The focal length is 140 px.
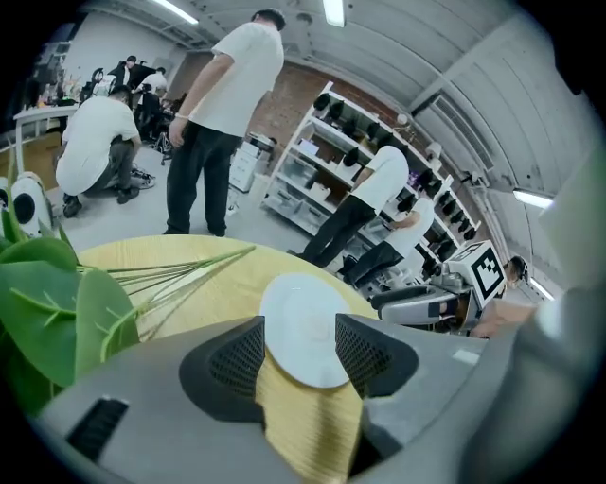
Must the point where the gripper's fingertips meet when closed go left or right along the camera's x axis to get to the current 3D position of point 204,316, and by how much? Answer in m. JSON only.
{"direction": "left", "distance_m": 0.103}

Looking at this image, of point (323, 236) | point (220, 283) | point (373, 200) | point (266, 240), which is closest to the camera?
point (220, 283)

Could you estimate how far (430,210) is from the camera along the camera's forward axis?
1144 millimetres

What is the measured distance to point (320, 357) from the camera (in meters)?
0.142

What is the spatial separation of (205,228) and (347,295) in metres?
1.371

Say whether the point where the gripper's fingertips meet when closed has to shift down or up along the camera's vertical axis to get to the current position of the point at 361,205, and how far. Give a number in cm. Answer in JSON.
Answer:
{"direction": "up", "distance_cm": 37.2}

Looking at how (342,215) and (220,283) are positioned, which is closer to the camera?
(220,283)

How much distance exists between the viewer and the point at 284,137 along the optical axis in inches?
82.75

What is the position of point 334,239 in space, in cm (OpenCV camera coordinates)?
(32.7, -4.4, 136.5)

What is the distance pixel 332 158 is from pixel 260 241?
1.513m

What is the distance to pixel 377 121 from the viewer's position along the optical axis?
126.9 centimetres

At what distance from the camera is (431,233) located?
2.065 meters

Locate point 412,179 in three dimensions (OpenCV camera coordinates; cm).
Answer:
(139.6, -82.0, 143.8)

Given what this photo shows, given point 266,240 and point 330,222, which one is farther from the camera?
point 266,240

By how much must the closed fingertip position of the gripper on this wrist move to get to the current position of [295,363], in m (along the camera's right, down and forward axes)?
(-0.013, 0.071, 0.013)

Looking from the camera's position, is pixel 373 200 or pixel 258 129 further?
pixel 258 129

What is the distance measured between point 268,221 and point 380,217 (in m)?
1.492

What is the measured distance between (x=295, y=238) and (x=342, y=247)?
74.0cm

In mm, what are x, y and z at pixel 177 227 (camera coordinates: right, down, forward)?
(-861, -118, 813)

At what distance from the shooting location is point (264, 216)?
1.949 meters

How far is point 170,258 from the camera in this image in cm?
13.6

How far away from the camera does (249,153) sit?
6.078 ft

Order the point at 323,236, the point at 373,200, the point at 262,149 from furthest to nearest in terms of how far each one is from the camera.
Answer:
the point at 262,149
the point at 323,236
the point at 373,200

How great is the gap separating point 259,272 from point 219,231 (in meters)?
1.161

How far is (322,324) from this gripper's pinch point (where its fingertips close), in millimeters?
97

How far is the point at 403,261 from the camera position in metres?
1.652

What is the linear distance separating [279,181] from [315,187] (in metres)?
0.510
